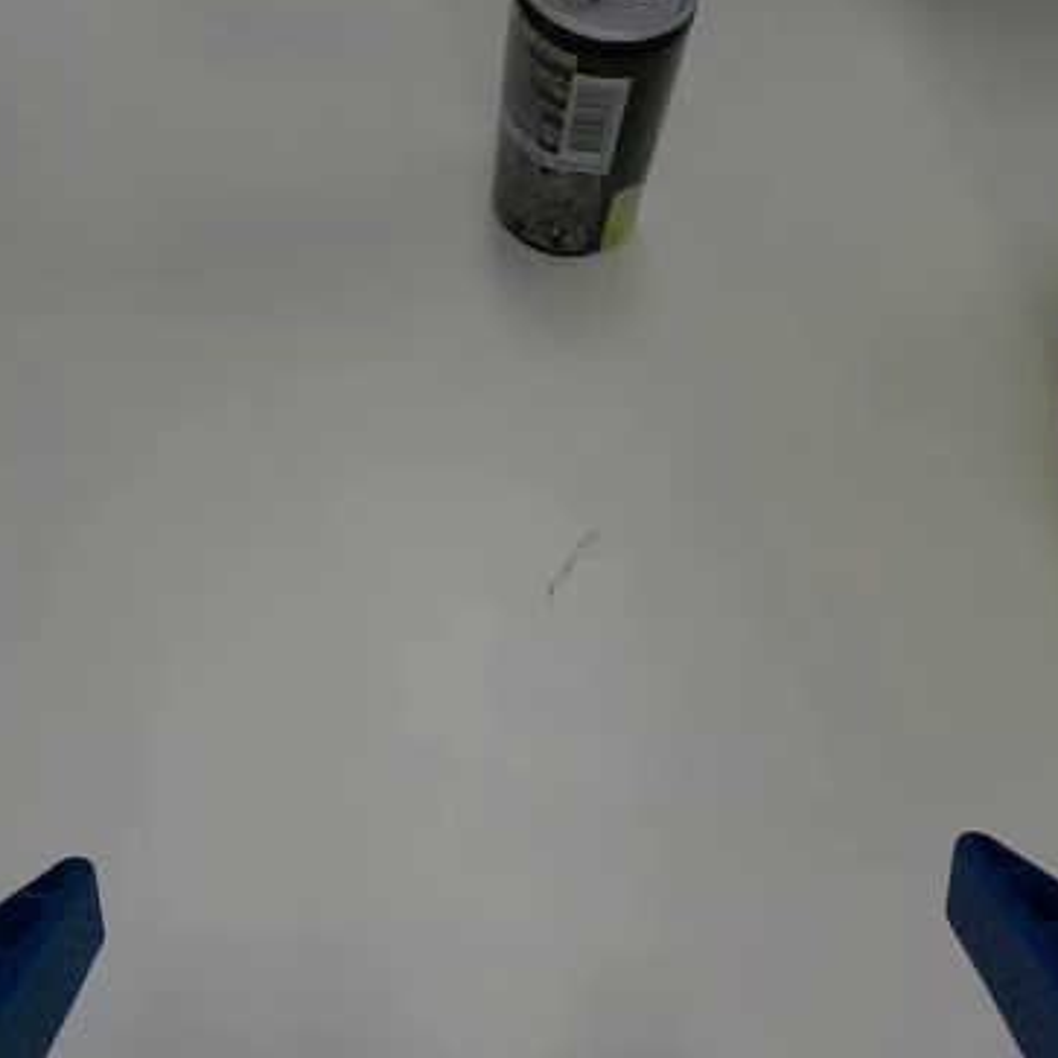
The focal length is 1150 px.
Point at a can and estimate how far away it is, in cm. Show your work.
Position in the image: (601, 18)
Endpoints: (506, 67), (671, 88)
Apparent span = √((671 − 506)² + (88 − 67)²) = 166 px
True span ≈ 4.8 cm
Distance from the camera = focal length × true span / apparent span = 1150 × 4.8 / 166 = 33.3 cm
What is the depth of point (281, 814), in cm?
31.3
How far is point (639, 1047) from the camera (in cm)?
30.5
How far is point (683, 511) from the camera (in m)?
0.36
